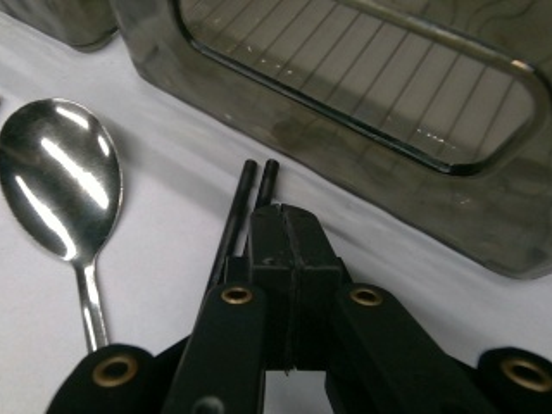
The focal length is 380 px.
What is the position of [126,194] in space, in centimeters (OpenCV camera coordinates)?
(-4.9, -0.4, 11.8)

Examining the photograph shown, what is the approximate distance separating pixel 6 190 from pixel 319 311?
101 mm

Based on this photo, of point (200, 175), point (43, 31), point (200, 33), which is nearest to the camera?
point (200, 33)

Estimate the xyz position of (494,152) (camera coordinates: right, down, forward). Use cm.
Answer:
(4.4, -1.1, 8.1)

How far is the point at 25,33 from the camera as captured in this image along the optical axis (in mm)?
148

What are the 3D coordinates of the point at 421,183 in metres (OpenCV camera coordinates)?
(0.037, -0.006, 0.099)

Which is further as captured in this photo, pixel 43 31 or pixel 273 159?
pixel 43 31

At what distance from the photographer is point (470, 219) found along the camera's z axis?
0.330 feet

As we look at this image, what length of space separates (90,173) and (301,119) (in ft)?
0.219

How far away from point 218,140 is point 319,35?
0.061m

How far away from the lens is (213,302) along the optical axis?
0.209ft

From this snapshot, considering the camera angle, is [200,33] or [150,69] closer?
[200,33]

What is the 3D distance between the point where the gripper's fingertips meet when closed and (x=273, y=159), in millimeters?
25

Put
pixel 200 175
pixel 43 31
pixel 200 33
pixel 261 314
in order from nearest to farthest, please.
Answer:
pixel 261 314
pixel 200 33
pixel 200 175
pixel 43 31

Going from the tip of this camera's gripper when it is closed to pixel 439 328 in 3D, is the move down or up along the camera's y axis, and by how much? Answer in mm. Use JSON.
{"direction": "down", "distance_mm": 26}

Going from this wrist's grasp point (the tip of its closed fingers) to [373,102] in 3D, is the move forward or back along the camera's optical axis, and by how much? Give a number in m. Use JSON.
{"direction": "forward", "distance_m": 0.022}

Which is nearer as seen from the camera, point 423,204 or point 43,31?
point 423,204

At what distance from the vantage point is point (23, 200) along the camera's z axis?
108 mm

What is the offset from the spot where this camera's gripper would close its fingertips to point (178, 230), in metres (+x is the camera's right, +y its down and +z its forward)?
(-0.028, 0.001, 0.001)

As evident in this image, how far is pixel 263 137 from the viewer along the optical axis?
0.402 feet

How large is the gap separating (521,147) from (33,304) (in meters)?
0.126

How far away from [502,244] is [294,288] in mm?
63

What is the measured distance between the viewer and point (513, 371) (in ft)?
0.182

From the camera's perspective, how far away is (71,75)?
0.139m

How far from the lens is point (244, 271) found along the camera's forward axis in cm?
7.8

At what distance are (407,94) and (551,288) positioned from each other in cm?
7.4

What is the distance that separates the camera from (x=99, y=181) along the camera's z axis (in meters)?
0.113
